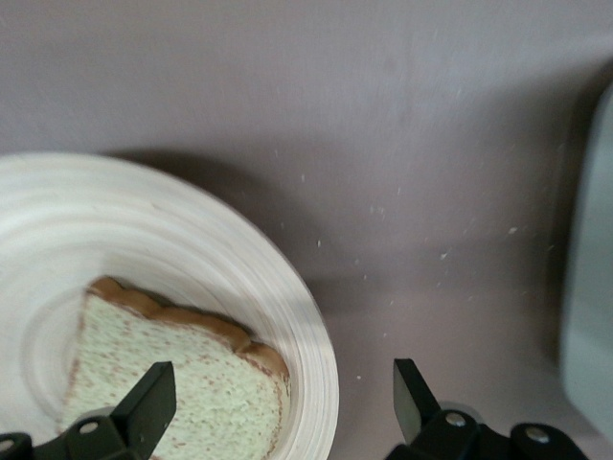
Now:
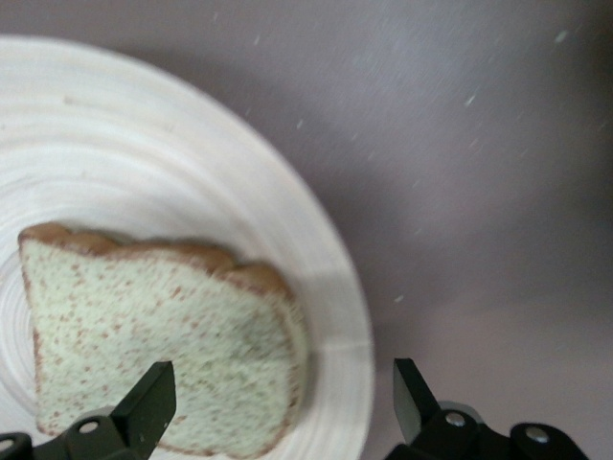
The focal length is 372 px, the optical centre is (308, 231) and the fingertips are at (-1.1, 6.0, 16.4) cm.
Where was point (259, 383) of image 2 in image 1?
[250, 432]
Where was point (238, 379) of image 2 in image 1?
[234, 426]
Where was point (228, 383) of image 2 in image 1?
[226, 427]
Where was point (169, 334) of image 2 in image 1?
[188, 384]
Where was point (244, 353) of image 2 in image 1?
[245, 409]
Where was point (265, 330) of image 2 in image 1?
[265, 398]
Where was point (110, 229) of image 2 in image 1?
[155, 291]
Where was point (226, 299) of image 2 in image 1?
[241, 371]
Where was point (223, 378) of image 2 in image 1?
[223, 422]
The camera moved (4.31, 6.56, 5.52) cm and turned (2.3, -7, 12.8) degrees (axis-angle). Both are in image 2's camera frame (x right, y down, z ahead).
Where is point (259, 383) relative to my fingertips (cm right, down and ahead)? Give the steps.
Same point in image 1: (250, 432)
Lens distortion: small
Without the rotation = (250, 432) rotated by (-2.3, 7, -12.8) degrees = (343, 454)
Shift in x = 343 − 259 = 84 px
Pixels from centre = 343 − 308 = 35 px
Depth = (focal length × move right − pixels from centre × move ahead) ÷ shift = (372 × 4.31 − 35 × 5.52) ÷ 84 = (1603.32 − 193.2) ÷ 84 = 1410.12 ÷ 84 = 16.8 cm
Right of the camera = (x − centre x) × depth ÷ focal length = (259 − 308) × 16.8 ÷ 372 = -2.2 cm
Down from the camera = (y − centre y) × depth ÷ focal length = (383 − 231) × 16.8 ÷ 372 = 6.9 cm
From the fingertips = (right, down, depth) − fingertips = (-2.2, 6.9, 16.8) − (-1.1, 6.0, 16.4) = (-1.1, 0.9, 0.4) cm
Between the fingers? yes
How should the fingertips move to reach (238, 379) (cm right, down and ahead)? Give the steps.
Same point in image 1: (234, 426)
Lens distortion: small
Without the rotation = (234, 426) rotated by (-2.3, 7, -12.8) degrees = (326, 450)
Shift in x = 326 − 238 = 88 px
Pixels from centre = 326 − 308 = 18 px
Depth = (focal length × move right − pixels from centre × move ahead) ÷ shift = (372 × 4.31 − 18 × 5.52) ÷ 88 = (1603.32 − 99.36) ÷ 88 = 1503.96 ÷ 88 = 17.1 cm
Right of the camera = (x − centre x) × depth ÷ focal length = (238 − 308) × 17.1 ÷ 372 = -3.2 cm
Down from the camera = (y − centre y) × depth ÷ focal length = (379 − 231) × 17.1 ÷ 372 = 6.8 cm
From the fingertips = (right, down, depth) − fingertips = (-3.2, 6.8, 17.1) − (-1.1, 6.0, 16.4) = (-2.1, 0.8, 0.7) cm
Between the fingers? maybe
